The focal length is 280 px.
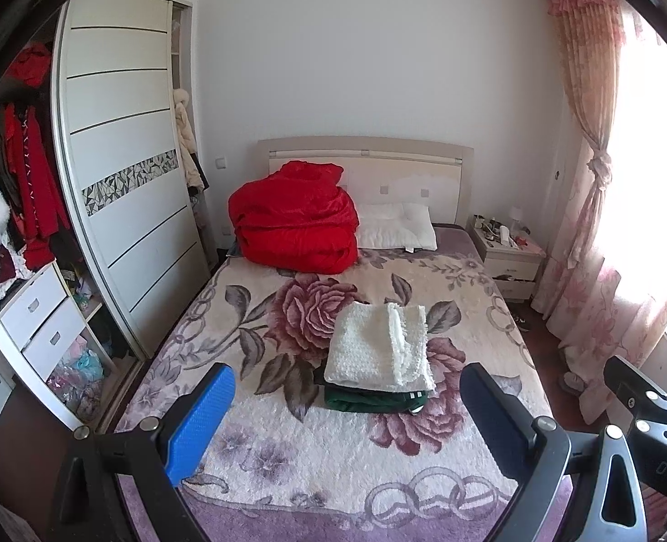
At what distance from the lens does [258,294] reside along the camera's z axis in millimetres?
1269

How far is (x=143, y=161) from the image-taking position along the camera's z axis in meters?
1.46

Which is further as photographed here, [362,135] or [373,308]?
[362,135]

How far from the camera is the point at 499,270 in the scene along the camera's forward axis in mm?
2006

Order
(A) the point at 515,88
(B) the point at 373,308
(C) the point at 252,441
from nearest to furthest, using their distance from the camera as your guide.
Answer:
1. (C) the point at 252,441
2. (B) the point at 373,308
3. (A) the point at 515,88

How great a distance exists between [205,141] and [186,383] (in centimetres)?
202.9

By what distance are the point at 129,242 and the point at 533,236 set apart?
10.557 feet

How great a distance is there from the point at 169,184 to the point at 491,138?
8.010ft

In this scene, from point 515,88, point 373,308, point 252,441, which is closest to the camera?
point 252,441

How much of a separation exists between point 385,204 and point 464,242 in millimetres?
638

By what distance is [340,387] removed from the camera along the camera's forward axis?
783 millimetres

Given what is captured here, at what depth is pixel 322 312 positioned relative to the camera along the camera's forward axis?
1153 millimetres

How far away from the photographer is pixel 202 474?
1.772ft

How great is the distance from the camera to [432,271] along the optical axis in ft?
5.09

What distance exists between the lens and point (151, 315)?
165.1cm

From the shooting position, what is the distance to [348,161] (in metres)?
1.81

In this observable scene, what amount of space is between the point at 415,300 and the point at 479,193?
1269 mm

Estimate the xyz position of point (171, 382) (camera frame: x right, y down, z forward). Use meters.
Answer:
(-0.586, 0.391, 0.828)

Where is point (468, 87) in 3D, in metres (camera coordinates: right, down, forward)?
(0.955, -1.346, 1.539)

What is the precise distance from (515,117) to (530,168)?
0.46 m

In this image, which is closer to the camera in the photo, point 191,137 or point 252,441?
point 252,441

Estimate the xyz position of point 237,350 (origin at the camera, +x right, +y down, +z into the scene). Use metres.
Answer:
(-0.356, 0.289, 0.960)
